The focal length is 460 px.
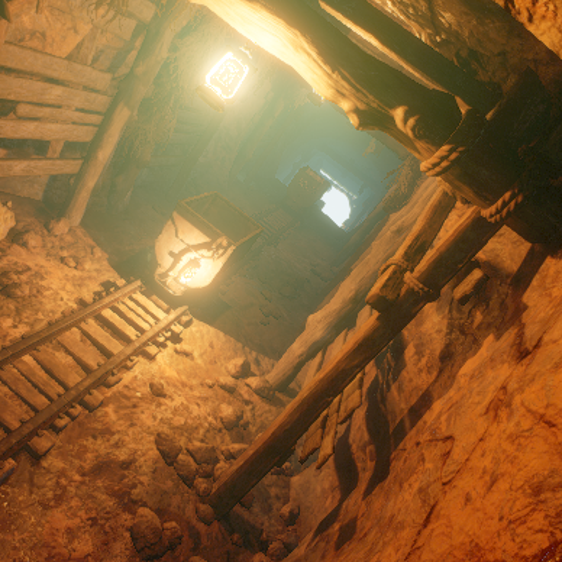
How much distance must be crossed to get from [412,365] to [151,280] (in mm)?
4231

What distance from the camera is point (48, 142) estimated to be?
650 cm

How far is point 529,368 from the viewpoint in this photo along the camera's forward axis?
2.45 metres

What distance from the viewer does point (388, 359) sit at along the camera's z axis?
5145 mm

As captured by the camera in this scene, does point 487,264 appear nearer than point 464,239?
No

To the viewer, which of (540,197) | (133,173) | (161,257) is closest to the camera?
(540,197)

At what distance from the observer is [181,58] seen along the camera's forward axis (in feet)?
22.5

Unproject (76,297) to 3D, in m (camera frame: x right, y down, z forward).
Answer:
(-2.66, 0.21, 5.76)

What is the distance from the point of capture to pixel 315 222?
722 inches

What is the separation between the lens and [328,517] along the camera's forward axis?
4.14m

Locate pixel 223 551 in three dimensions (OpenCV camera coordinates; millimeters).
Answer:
(-551, 2514, 4256)

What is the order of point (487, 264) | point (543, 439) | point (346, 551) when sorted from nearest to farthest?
point (543, 439), point (346, 551), point (487, 264)

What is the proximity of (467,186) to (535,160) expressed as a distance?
0.39 metres

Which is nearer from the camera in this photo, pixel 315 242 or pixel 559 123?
pixel 559 123

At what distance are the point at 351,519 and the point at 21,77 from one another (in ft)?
17.3

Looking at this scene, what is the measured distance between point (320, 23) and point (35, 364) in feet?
13.0

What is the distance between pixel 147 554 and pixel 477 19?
450 centimetres

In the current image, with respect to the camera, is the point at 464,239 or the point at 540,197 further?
the point at 464,239

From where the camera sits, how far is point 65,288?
5.75 m

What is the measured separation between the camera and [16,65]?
4.47 metres

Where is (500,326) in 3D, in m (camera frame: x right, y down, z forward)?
(1.52, 0.32, 3.39)

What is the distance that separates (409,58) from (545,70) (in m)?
0.90

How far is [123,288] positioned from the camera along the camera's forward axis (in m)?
6.23
